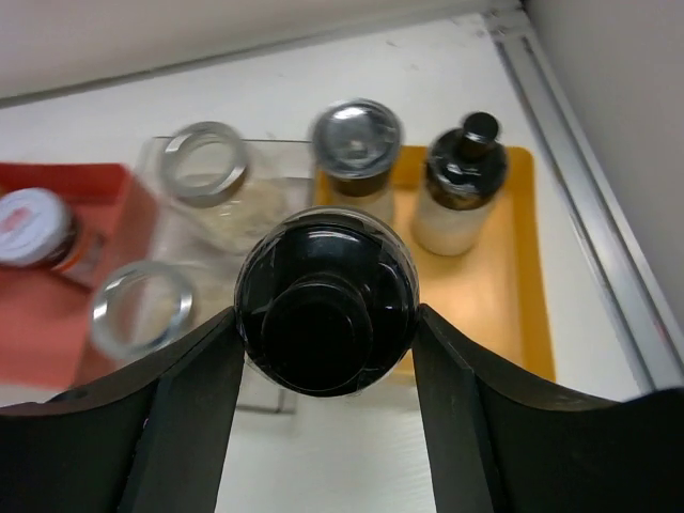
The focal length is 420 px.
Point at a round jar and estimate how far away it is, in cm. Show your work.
Pixel: (357, 134)
Edges: (314, 154), (394, 163)
Apparent size = sqrt((394 - 314)^2 + (163 - 154)^2) = 81 px
Actual size: about 5.2 cm
Depth = focal length * actual size / apparent size = 420 * 5.2 / 81 = 27.0 cm
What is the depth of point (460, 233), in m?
0.34
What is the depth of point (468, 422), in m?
0.08
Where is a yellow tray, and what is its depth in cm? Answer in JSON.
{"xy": [487, 289], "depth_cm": 36.6}
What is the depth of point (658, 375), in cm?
33.8
